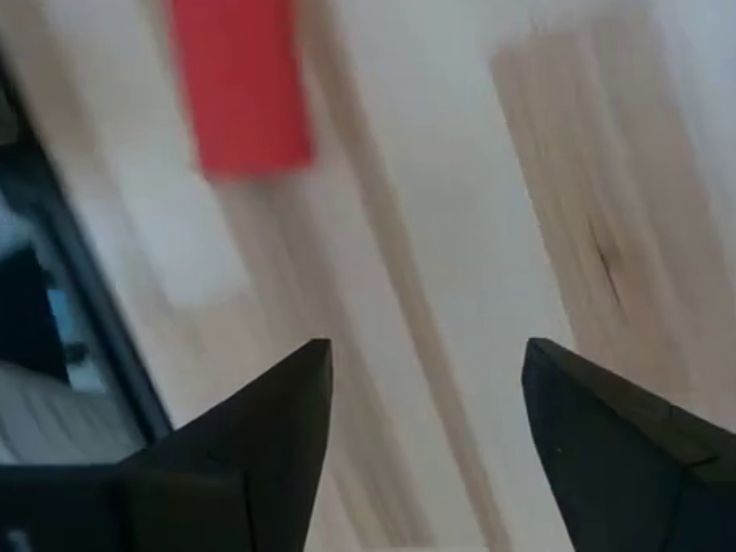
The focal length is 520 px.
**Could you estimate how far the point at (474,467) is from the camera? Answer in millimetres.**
Around 159 mm.

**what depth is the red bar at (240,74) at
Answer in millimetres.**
Around 128 mm.

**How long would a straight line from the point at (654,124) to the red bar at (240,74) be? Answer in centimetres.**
Around 9.9 cm.

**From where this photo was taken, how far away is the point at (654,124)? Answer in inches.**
Around 4.6 in.

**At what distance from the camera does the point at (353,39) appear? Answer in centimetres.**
Around 13.0 cm.

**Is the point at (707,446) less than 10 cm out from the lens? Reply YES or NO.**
YES.

